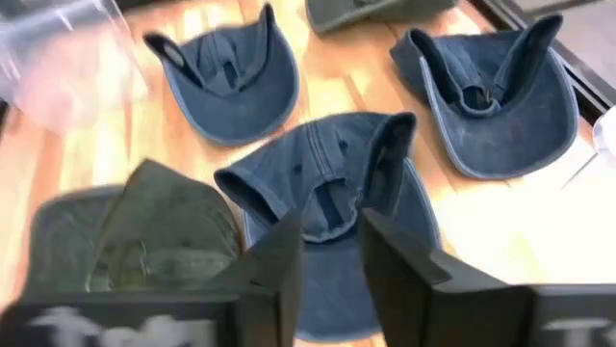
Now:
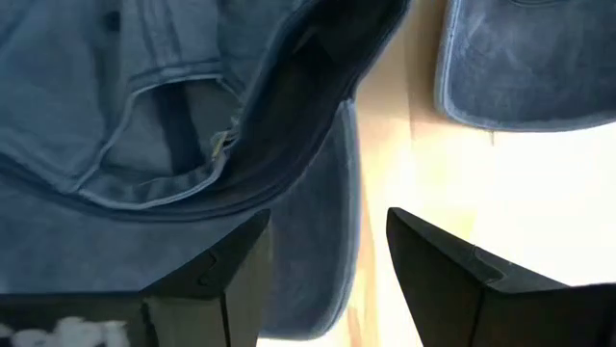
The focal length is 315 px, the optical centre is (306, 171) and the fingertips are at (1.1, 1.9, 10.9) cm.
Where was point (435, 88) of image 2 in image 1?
[456, 165]
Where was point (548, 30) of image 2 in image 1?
[503, 127]
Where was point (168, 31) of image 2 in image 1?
[325, 159]
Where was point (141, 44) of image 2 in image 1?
[315, 165]
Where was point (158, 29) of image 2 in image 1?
[321, 158]
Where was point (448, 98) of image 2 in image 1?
[464, 166]
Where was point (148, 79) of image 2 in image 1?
[319, 180]
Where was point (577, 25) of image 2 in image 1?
[517, 121]
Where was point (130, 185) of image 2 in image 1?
[311, 232]
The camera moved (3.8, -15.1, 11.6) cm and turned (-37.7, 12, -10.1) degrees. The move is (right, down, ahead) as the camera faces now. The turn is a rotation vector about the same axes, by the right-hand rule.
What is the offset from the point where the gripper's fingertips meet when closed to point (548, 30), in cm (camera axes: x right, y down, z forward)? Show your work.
Same point in image 1: (503, 127)
Lens distortion: small
Corrected for the turn = (503, 127) rotated by (37.7, -12, 10.1) degrees = (492, -79)
Shift in y = -79 − 30 = -109 px
Pixels from centre = -79 − 171 = -250 px
Depth = (focal length × move down − pixels from centre × move ahead) / shift = (315 × (-15.1) − (-250) × 11.6) / (-109) = (-4756.5 − (-2900)) / (-109) = -1856.5 / (-109) = 17.0 cm
Right of the camera ≈ 13.2 cm
Down from the camera ≈ -7.7 cm
Offset = (right, down, depth) − fingertips = (13.2, -7.7, 17.0) − (1.1, 1.9, 10.9) = (12.1, -9.6, 6.1) cm
If I closed now, would that point be between the fingertips? no
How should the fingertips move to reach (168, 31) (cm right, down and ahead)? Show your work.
Same point in image 1: (325, 159)
Lens distortion: small
Corrected for the turn = (325, 159) rotated by (37.7, -12, 10.1) degrees = (277, -95)
Shift in y = -95 − 31 = -126 px
Pixels from centre = -95 − 171 = -266 px
Depth = (focal length × move down − pixels from centre × move ahead) / shift = (315 × (-15.1) − (-266) × 11.6) / (-126) = (-4756.5 − (-3085.6)) / (-126) = -1670.9 / (-126) = 13.3 cm
Right of the camera = (x − centre x) × depth / focal length = (168 − 306) × 13.3 / 315 = -5.8 cm
Down from the camera = (y − centre y) × depth / focal length = (31 − 171) × 13.3 / 315 = -5.9 cm
Offset = (right, down, depth) − fingertips = (-5.8, -5.9, 13.3) − (1.1, 1.9, 10.9) = (-6.9, -7.8, 2.4) cm
If I closed now, would that point be between the fingertips? no
